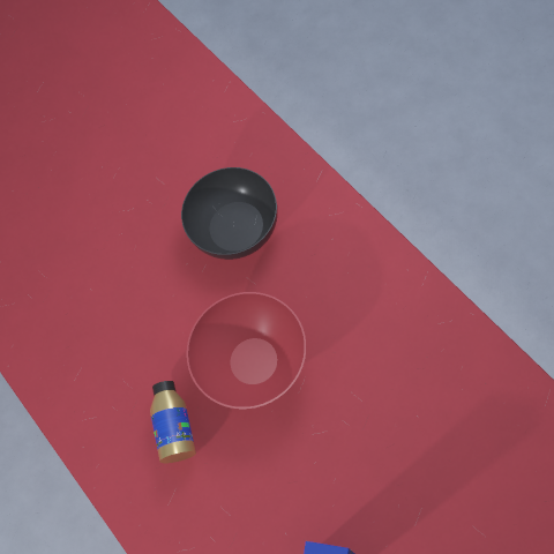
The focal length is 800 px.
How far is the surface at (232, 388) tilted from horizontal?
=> approximately 46 degrees
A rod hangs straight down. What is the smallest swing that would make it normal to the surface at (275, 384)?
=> approximately 47 degrees
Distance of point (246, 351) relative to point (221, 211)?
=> approximately 22.1 centimetres
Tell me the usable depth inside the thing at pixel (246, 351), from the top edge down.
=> approximately 5.9 centimetres
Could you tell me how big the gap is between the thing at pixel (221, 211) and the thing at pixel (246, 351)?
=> approximately 6.0 centimetres
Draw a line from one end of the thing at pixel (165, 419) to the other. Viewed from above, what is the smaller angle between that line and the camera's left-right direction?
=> approximately 76 degrees
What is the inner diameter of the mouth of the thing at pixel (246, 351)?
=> approximately 15.4 centimetres
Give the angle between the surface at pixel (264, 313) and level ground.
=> approximately 52 degrees
